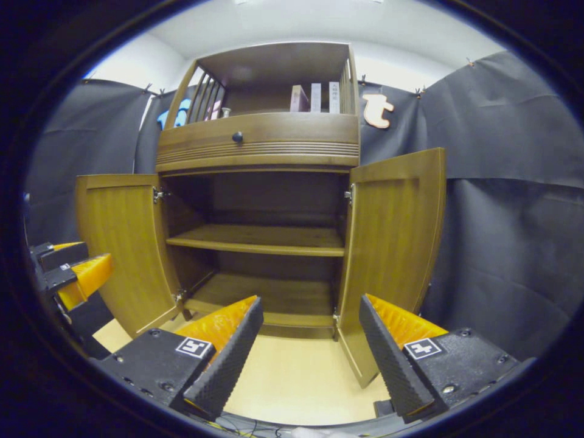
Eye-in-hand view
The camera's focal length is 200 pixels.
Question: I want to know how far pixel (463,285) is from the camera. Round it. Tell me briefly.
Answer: Its depth is about 0.55 m.

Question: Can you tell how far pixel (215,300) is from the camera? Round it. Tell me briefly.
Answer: Somewhere near 0.62 m.

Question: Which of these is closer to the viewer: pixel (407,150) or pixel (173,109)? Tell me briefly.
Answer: Pixel (173,109) is closer.

